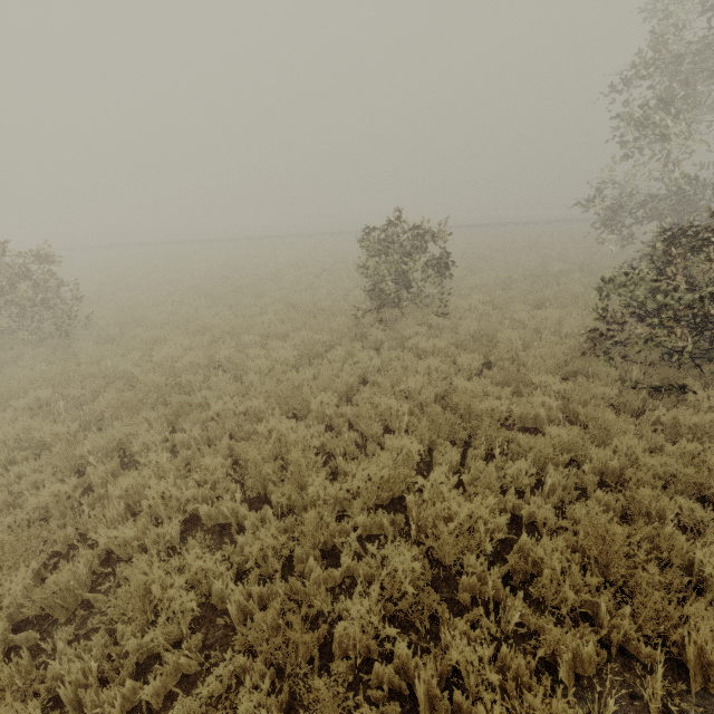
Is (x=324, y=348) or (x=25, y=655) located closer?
(x=25, y=655)

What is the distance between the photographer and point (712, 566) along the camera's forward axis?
3.38m

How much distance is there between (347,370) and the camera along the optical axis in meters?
7.87

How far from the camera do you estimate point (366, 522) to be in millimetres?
4352

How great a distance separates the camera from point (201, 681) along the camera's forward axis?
313 centimetres

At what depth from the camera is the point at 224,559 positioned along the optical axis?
4.19 meters

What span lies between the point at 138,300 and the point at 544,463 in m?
16.2

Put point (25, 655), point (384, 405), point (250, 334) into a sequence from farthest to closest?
point (250, 334), point (384, 405), point (25, 655)

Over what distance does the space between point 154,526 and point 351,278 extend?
1393 cm

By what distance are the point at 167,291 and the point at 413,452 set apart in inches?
573

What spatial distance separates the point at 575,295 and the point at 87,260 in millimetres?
31580

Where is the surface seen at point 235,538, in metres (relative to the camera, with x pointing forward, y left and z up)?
(4.40, 1.49, -2.23)

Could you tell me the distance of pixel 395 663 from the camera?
302cm

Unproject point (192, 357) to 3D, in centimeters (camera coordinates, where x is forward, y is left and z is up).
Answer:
(825, 380, -1)

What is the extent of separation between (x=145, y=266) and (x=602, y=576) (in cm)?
2521

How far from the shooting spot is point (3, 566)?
4.07m

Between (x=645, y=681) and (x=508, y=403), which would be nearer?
(x=645, y=681)

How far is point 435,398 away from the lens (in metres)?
6.98

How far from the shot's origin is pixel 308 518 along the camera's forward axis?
399cm

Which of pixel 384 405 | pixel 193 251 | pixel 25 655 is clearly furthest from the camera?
pixel 193 251

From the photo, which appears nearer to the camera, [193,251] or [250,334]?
[250,334]

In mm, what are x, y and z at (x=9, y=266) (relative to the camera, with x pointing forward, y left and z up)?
(9805, 9544, 2497)
